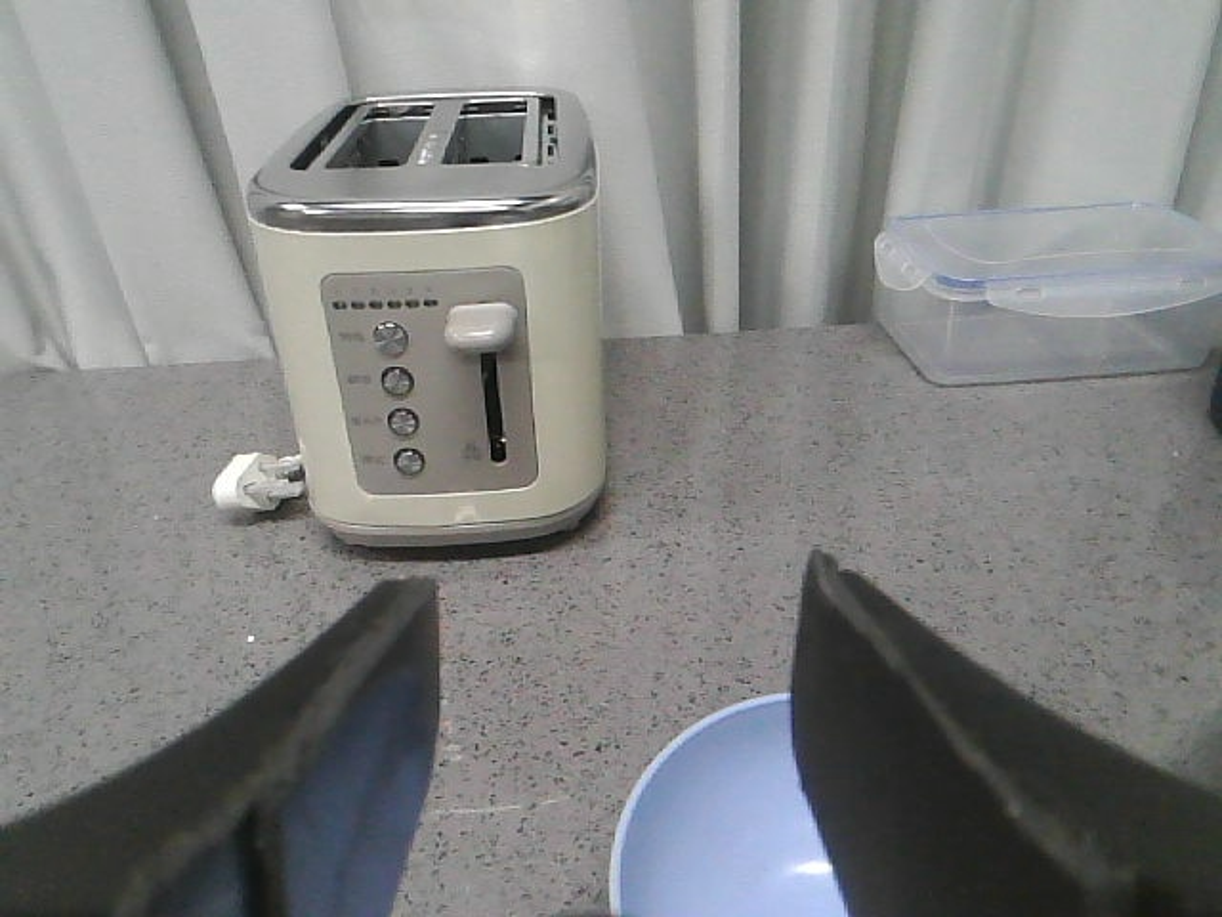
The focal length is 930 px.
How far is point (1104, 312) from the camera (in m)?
0.568
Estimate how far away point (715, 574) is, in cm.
45.0
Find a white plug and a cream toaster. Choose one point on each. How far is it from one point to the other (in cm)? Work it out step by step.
White plug: at (252, 482), depth ≈ 48.6 cm
Cream toaster: at (426, 224), depth ≈ 37.3 cm
Offset across the image ≈ 15.7 cm
Depth offset = 48.6 - 37.3 = 11.3 cm
Total distance = sqrt(offset across the image^2 + depth offset^2) = sqrt(15.7^2 + 11.3^2) = 19.3 cm
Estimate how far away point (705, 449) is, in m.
0.547
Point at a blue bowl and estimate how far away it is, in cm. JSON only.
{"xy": [715, 835], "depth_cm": 29.9}
